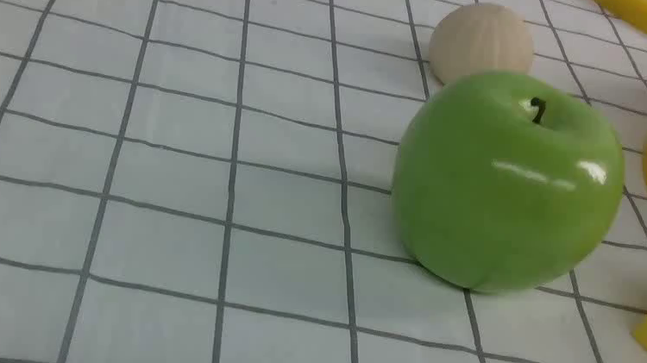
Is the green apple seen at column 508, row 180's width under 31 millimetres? No
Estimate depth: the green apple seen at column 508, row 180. Approx. 10.2 inches
